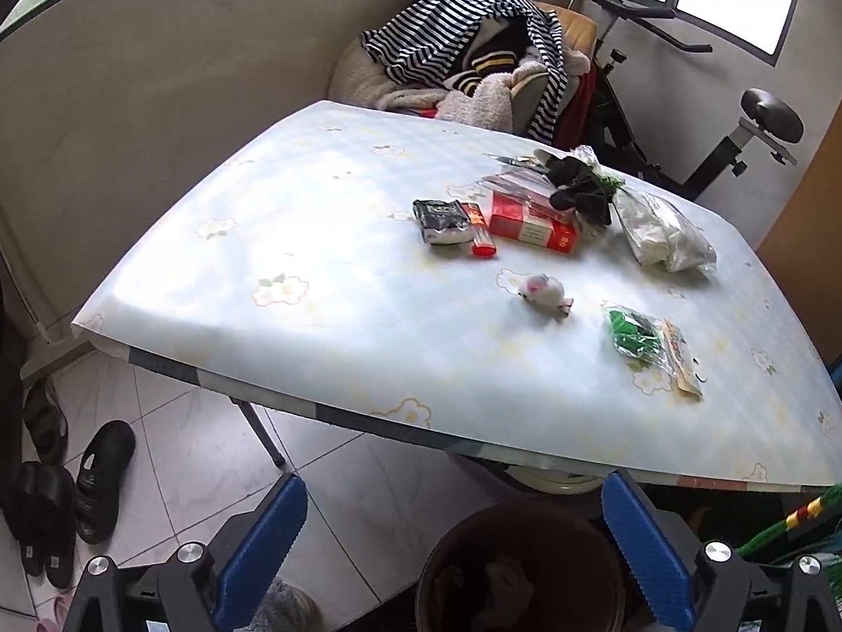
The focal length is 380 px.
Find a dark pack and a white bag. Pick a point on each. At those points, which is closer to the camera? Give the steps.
Dark pack: at (442, 222), depth ≈ 31.8 cm
White bag: at (662, 232), depth ≈ 35.4 cm
Depths: 31.8 < 35.4
Closer to the camera: dark pack
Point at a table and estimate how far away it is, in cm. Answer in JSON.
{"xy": [307, 216], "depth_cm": 33.1}
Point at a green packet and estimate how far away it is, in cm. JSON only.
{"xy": [645, 343], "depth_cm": 27.4}
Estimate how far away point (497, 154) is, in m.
0.50
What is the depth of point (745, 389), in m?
0.29
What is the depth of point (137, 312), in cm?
23.6
